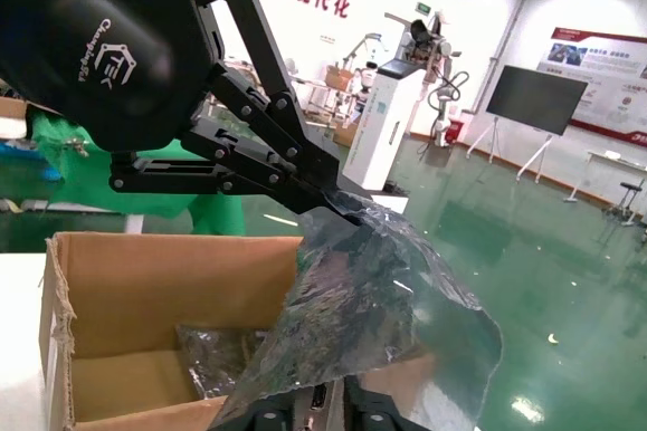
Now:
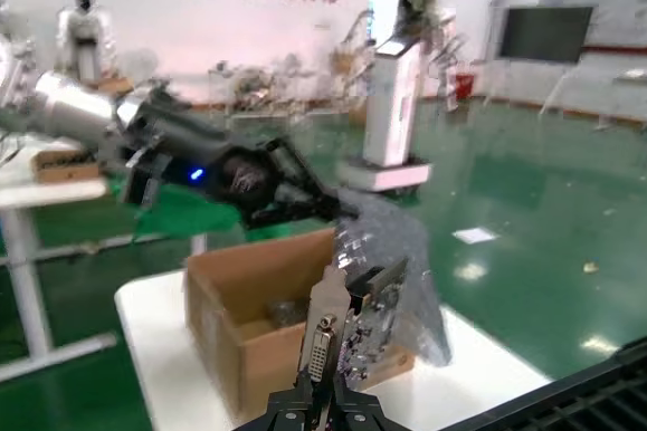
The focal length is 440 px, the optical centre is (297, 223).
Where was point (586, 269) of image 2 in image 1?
[550, 339]
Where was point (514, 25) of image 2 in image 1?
[510, 84]
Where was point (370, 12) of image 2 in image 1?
[377, 35]
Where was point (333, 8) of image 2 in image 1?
[342, 23]
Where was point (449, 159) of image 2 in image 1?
[425, 197]
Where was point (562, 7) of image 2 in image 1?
[559, 77]
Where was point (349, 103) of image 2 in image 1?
[338, 120]
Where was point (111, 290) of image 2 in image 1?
hidden
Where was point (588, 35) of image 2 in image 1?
[577, 109]
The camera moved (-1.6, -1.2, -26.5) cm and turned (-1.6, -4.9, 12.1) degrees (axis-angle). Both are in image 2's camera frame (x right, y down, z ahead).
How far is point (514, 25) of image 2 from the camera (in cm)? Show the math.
Same point in image 1: (510, 84)
Lens distortion: small
With the camera's turn undone = (510, 84) rotated by (1.6, 4.9, -12.1) degrees = (523, 16)
Disparity in x = 523 - 514 = 9 px, too small to triangulate
Estimated depth ≈ 646.5 cm
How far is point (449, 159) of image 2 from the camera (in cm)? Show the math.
Same point in image 1: (425, 197)
Lens distortion: small
With the camera's turn undone = (425, 197) rotated by (1.6, 4.9, -12.1) degrees = (457, 153)
Disparity in x = 457 - 449 = 8 px, too small to triangulate
Estimated depth ≈ 461.4 cm
